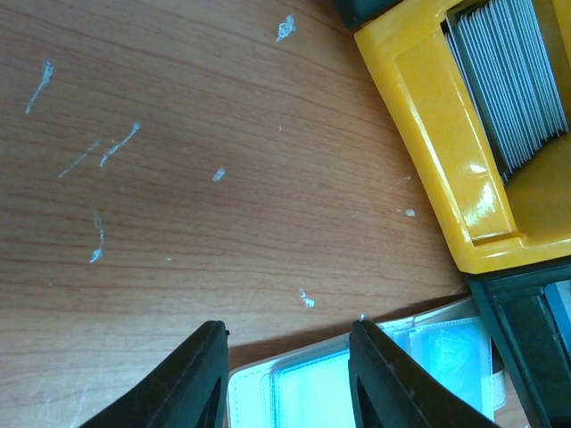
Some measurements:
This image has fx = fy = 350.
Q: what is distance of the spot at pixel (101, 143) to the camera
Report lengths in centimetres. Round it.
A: 12 centimetres
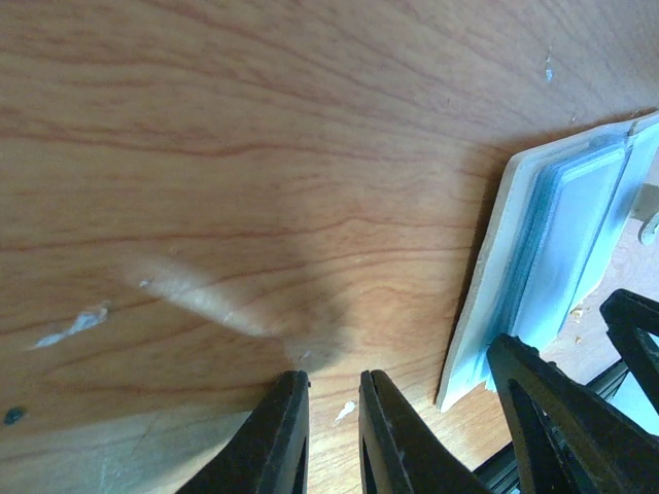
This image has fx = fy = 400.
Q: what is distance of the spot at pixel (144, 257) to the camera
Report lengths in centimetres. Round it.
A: 6 centimetres
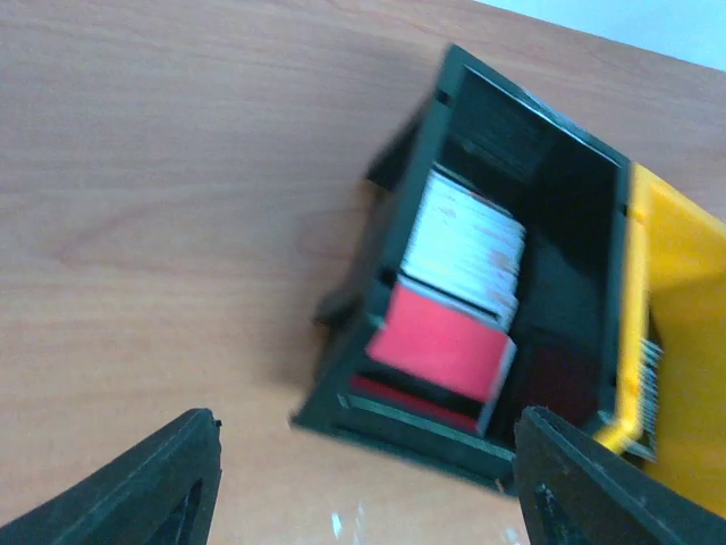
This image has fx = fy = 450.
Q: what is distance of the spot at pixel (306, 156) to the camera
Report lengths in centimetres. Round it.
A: 25 centimetres
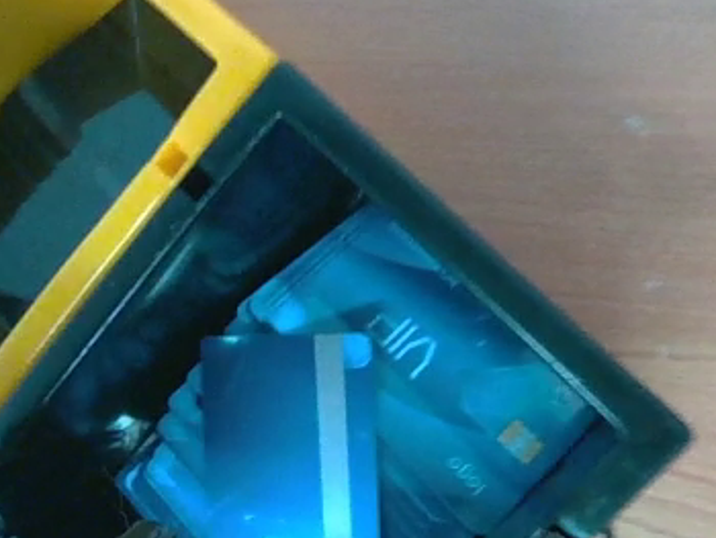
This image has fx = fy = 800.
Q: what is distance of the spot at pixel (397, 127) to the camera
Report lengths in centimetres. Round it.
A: 26 centimetres
